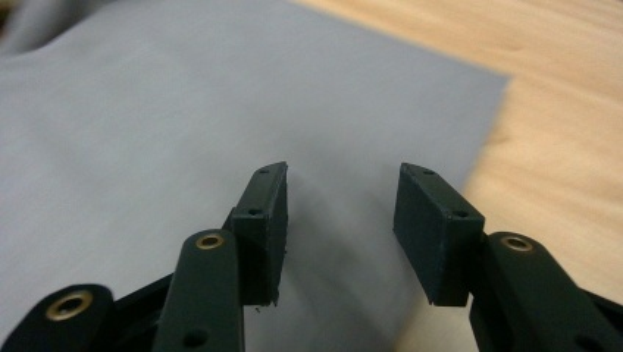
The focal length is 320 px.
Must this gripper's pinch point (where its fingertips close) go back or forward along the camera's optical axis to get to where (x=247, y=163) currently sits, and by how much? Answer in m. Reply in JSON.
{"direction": "forward", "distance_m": 0.022}

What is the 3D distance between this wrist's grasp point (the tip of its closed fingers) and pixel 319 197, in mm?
14

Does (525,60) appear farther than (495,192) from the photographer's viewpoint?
Yes

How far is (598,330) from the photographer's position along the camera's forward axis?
4.7cm

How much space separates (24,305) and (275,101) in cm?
12.0

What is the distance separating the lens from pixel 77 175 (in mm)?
133

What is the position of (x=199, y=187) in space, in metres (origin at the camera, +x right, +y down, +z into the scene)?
(-0.045, 0.005, 0.130)

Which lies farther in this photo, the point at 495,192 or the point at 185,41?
the point at 185,41

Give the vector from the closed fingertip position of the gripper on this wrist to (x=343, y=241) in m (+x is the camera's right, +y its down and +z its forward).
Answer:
(0.003, 0.017, 0.003)

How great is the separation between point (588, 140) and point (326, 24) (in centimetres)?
14.0

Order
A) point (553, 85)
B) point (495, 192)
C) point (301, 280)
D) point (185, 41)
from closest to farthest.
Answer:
point (301, 280) → point (495, 192) → point (553, 85) → point (185, 41)

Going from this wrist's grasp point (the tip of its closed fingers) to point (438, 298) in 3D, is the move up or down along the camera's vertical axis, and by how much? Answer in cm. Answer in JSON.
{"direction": "down", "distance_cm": 2.2}

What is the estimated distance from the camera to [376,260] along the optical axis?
100 millimetres

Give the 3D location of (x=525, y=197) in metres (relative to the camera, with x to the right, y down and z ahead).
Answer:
(0.083, 0.008, 0.123)

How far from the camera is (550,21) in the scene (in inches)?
7.10

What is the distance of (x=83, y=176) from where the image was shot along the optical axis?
133mm

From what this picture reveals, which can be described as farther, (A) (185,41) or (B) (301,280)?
(A) (185,41)

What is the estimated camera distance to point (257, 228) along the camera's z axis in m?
0.069

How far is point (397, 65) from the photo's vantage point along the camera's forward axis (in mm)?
163

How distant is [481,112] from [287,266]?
0.114 metres

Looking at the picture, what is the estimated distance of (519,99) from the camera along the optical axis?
15.0 cm

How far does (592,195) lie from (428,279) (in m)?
0.095

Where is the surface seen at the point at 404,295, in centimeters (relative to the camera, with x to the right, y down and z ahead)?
(3.0, 3.9, 10.3)

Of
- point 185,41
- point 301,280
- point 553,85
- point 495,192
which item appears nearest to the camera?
point 301,280

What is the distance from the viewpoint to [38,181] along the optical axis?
5.20 inches

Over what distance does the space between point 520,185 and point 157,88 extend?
0.170m

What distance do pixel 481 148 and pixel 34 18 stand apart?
0.251 m
